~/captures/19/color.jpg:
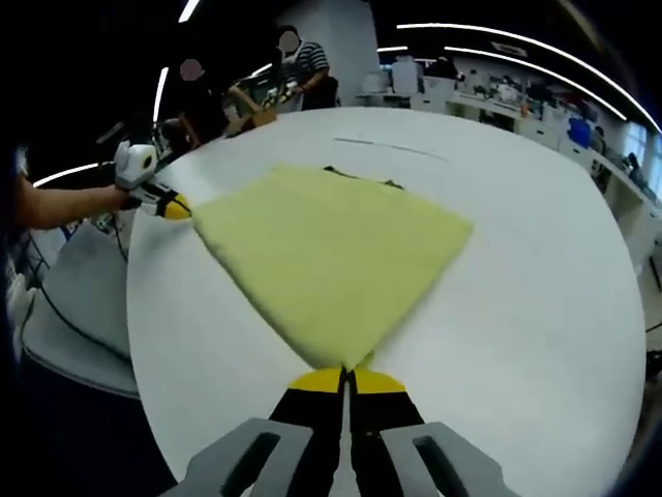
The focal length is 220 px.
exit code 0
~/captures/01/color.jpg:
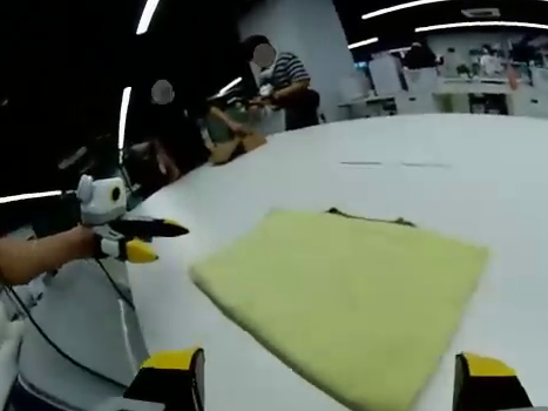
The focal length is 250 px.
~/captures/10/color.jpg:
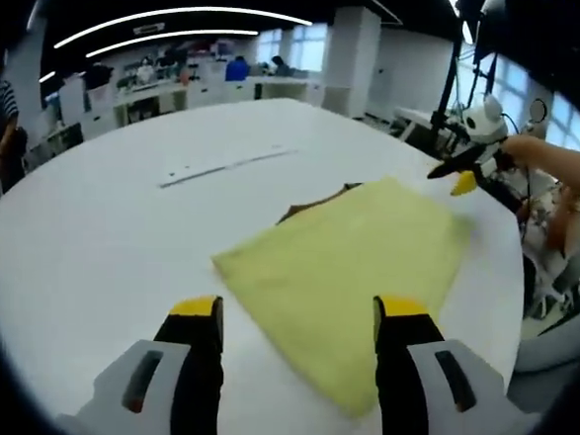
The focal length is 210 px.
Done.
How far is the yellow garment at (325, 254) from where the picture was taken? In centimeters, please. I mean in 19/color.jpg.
19.8 cm
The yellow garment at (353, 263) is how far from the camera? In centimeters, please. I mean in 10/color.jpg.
22.6 cm
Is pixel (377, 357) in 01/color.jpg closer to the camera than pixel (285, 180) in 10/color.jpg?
yes
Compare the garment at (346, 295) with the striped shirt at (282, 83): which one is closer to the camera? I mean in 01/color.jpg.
the garment
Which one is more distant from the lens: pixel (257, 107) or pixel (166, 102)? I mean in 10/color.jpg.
pixel (166, 102)
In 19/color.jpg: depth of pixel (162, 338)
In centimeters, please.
16.4 cm
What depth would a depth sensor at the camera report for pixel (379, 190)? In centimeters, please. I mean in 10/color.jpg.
35.3 cm
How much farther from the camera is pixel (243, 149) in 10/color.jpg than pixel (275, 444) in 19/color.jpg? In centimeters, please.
38.5 cm
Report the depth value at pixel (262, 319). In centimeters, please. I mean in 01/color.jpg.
24.6 cm
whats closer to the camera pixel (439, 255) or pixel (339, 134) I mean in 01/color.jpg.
pixel (439, 255)
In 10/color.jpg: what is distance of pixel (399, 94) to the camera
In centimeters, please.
344.9 cm
